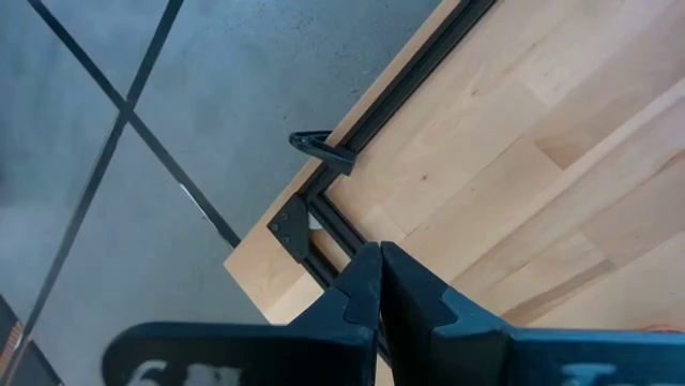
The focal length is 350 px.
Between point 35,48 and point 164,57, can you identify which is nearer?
point 164,57

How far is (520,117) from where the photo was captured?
0.309 meters

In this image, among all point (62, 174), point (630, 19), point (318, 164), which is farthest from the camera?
point (62, 174)

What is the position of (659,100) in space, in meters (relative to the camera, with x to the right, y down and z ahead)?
(0.246, -0.075, 0.268)

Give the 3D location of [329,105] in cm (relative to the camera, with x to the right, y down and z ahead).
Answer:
(-6.1, -33.6, 128.5)

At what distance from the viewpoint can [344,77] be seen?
124.3 centimetres

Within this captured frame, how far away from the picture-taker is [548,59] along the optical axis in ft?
0.961

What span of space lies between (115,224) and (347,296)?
2.304m

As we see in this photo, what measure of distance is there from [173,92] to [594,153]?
1703 millimetres

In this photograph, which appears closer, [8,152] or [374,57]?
[374,57]

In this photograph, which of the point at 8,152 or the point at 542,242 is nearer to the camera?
the point at 542,242

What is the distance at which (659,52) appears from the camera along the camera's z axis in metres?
0.263

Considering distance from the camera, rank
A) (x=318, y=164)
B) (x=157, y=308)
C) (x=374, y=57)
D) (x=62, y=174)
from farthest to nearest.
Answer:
(x=62, y=174) → (x=157, y=308) → (x=374, y=57) → (x=318, y=164)

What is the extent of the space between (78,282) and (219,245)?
4.341ft

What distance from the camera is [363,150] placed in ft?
1.232

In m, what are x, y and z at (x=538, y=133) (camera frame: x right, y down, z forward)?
(0.172, -0.056, 0.306)

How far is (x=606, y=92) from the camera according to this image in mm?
281

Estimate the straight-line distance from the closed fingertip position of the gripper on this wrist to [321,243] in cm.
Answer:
30.6

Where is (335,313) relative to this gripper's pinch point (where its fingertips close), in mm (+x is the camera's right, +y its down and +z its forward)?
(-12, 2, -48)

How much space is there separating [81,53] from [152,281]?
4.191 feet

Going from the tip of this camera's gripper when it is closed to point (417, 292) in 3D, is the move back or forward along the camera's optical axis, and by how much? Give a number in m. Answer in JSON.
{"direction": "back", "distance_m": 0.039}

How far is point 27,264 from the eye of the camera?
2.466m

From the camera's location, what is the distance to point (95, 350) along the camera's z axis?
2.293m

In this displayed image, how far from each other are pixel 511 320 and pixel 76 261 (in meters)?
2.654

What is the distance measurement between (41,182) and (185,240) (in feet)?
4.212

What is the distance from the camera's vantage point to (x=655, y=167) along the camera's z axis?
10.90 inches

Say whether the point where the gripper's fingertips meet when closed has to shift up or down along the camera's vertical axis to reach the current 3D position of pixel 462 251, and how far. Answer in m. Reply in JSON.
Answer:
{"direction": "down", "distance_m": 0.037}
